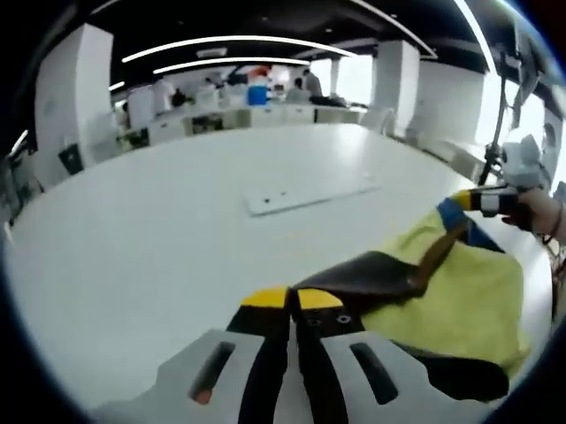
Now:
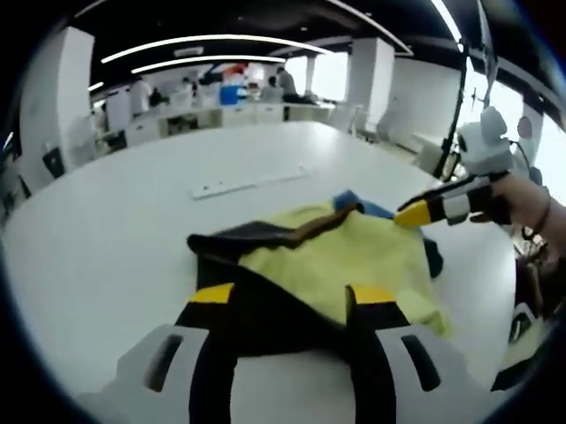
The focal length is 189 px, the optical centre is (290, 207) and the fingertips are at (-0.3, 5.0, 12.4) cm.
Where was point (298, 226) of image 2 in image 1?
[419, 261]
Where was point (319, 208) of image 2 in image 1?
[427, 229]
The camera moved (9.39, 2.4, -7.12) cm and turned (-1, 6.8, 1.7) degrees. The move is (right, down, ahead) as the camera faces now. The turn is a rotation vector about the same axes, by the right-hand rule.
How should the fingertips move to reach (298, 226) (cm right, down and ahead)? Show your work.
In image 1: (419, 261)
Lens distortion: too large to triangulate
Depth: about 26.1 cm
Right of the camera = (x - centre x) * depth / focal length = (298 - 290) * 26.1 / 189 = 1.1 cm
Down from the camera = (y - centre y) * depth / focal length = (226 - 207) * 26.1 / 189 = 2.6 cm
From the fingertips = (right, down, depth) - fingertips = (1.1, 2.6, 26.1) - (-0.3, 5.0, 12.4) = (1.4, -2.4, 13.7) cm
Between the fingers? no
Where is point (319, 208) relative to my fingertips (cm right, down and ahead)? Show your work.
In image 1: (427, 229)
Lens distortion: too large to triangulate
Depth: about 30.0 cm
Right of the camera: about 4.8 cm
Down from the camera: about 0.2 cm
From the fingertips = (right, down, depth) - fingertips = (4.8, 0.2, 30.0) - (-0.3, 5.0, 12.4) = (5.1, -4.8, 17.6) cm
Between the fingers? no
